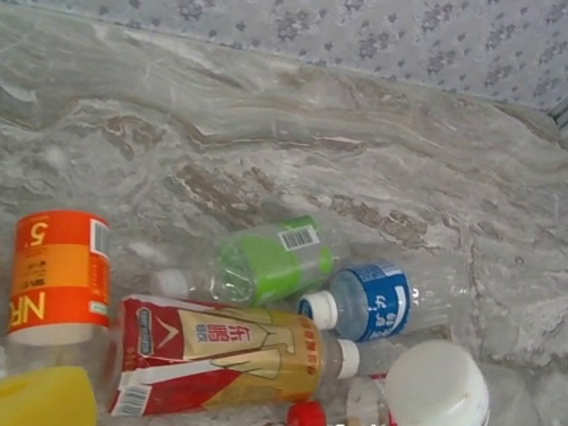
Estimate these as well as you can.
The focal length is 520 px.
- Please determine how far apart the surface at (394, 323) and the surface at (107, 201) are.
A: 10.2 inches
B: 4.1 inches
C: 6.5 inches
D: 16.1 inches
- A: 10.2 inches
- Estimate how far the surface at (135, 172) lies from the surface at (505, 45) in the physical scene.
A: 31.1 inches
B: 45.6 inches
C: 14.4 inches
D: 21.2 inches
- D: 21.2 inches
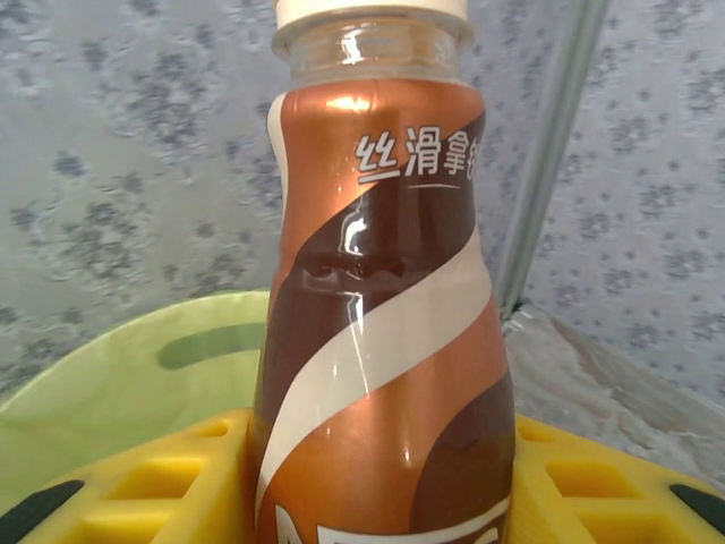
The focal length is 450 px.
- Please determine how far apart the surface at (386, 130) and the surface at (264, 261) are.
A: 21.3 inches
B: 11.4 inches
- B: 11.4 inches
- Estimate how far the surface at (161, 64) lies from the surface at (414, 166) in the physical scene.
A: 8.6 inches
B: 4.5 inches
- A: 8.6 inches
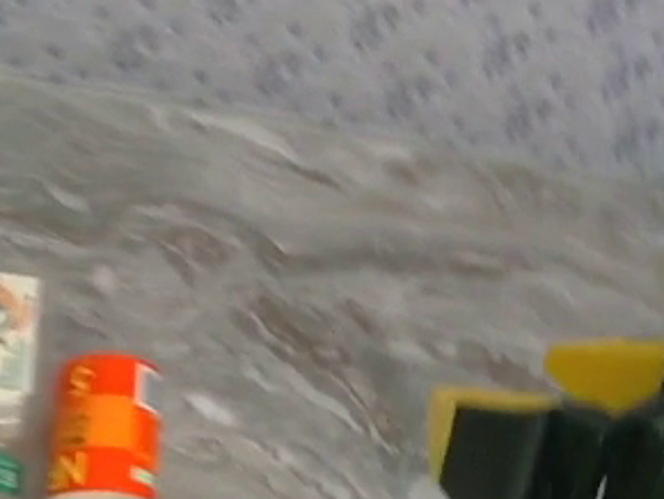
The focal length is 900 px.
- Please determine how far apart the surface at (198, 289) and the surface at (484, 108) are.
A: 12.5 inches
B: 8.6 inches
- A: 12.5 inches
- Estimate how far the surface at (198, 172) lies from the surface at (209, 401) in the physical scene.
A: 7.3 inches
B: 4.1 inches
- A: 7.3 inches
